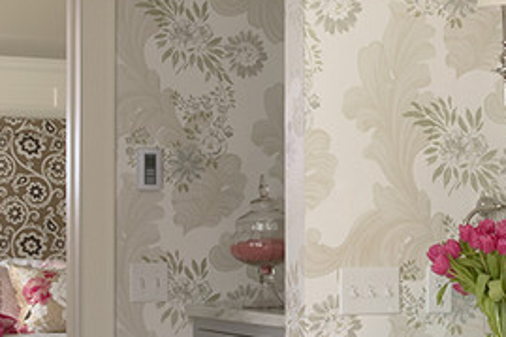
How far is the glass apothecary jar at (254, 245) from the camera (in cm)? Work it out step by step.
Edges: (260, 179), (260, 310)
Real span ~ 37.0 cm
Span in the image = 310 - 179 = 131 px
Focal length ~ 1490 px
Depth = focal length * real span / span in the image = 1490 * 37.0 / 131 = 420.8 cm
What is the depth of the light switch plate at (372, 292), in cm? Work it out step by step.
Edges: (337, 292), (400, 292)
Real span ~ 15.0 cm
Span in the image = 400 - 337 = 63 px
Depth = focal length * real span / span in the image = 1490 * 15.0 / 63 = 354.8 cm
